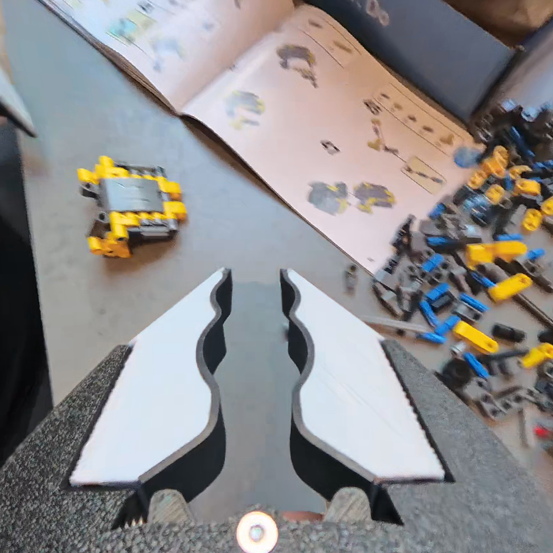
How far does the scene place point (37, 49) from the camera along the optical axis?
28.1 centimetres

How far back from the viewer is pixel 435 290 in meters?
0.22

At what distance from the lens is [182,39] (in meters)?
0.27

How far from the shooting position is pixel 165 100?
0.26 m

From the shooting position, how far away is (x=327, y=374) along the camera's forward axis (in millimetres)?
84

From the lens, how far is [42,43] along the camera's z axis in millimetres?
283

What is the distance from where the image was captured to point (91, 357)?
0.20m

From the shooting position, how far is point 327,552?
0.05m

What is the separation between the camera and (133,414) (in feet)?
0.23

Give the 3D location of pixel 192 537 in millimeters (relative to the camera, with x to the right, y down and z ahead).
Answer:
(-12, 38, 47)
